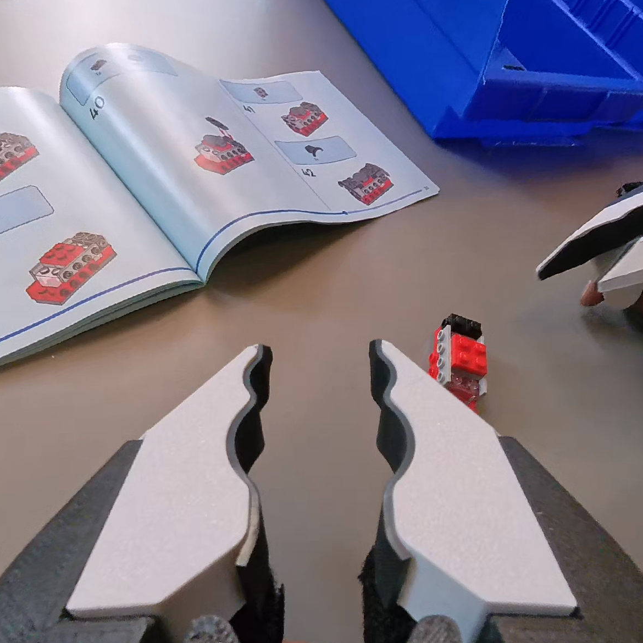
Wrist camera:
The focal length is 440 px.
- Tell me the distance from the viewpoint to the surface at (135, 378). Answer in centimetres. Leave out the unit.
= 16.8
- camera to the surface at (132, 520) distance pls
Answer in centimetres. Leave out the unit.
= 7.1
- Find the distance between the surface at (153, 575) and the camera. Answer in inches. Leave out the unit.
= 2.4
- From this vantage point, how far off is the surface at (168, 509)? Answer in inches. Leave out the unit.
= 2.9
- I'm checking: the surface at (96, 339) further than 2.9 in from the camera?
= yes
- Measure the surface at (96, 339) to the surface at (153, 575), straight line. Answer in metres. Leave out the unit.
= 0.131
